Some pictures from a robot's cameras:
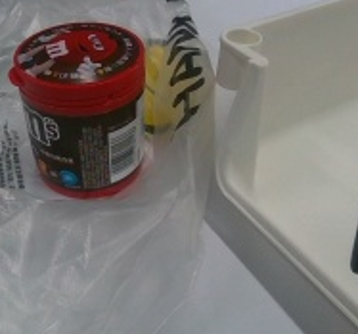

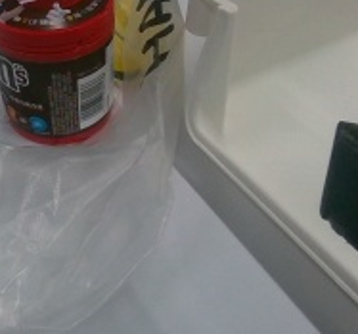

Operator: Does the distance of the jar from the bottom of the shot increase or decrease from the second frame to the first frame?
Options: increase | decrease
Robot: decrease
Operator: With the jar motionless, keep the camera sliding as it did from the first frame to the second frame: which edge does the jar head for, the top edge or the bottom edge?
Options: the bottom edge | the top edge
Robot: the top edge
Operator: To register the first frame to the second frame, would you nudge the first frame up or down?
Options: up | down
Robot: up
